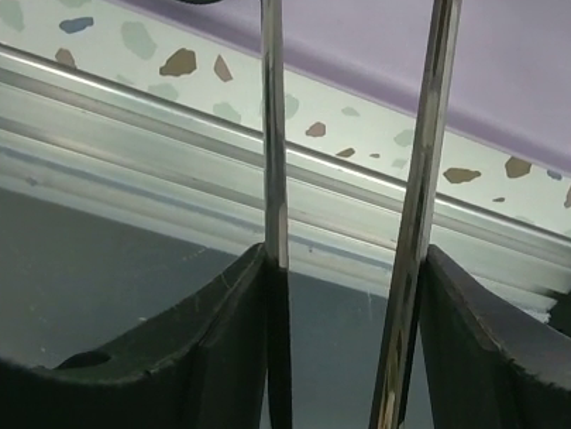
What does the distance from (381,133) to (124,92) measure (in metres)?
0.13

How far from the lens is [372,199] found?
1.001 feet

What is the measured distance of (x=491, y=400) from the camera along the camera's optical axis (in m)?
0.08

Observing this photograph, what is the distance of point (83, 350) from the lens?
432 millimetres

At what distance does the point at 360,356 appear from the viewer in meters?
0.41

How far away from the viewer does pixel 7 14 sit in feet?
0.83

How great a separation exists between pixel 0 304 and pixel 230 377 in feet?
1.16

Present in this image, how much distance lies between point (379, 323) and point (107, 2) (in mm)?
259

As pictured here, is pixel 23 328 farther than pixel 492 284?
Yes

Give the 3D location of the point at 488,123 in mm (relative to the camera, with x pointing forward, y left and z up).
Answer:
(259, -98, 44)

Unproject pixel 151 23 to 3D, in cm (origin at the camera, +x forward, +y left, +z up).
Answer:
(24.7, 5.8, 8.4)

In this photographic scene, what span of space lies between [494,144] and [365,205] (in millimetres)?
80

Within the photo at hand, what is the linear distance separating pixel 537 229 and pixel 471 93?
108 mm

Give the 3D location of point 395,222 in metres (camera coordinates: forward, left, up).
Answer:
(0.314, -0.063, -0.004)

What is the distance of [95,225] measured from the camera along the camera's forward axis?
336mm

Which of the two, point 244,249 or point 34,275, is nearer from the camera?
point 244,249

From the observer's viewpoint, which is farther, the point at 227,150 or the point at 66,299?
the point at 66,299

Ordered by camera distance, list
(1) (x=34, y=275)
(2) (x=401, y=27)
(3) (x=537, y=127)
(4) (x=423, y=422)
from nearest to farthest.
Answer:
(2) (x=401, y=27) < (3) (x=537, y=127) < (1) (x=34, y=275) < (4) (x=423, y=422)

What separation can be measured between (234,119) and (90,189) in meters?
0.10

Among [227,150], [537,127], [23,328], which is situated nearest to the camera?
[537,127]

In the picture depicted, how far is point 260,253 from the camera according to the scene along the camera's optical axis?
0.455 ft

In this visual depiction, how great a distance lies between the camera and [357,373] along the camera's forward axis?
0.42 metres

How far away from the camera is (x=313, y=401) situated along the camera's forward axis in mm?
461
